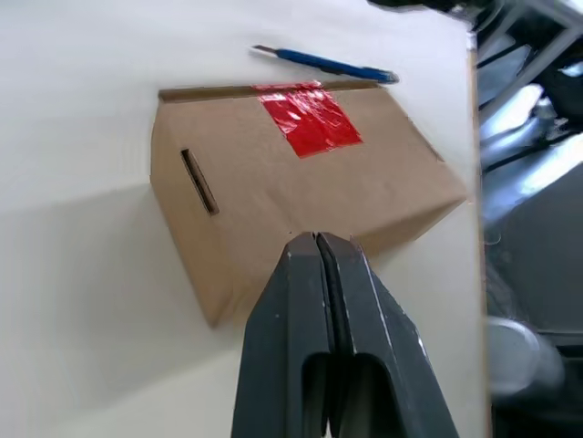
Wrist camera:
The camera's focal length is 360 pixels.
The camera sees point (321, 271) at a depth of 72mm.
The camera sees point (321, 95) at a depth of 191mm.
The camera sees point (472, 145) at a depth of 317mm.
The camera sees point (227, 267) at a depth of 127mm.
The camera sees point (383, 158) at a depth of 180mm.
The camera sees point (152, 182) at a depth of 185mm.
The distance from the camera to point (185, 283) is 166mm.
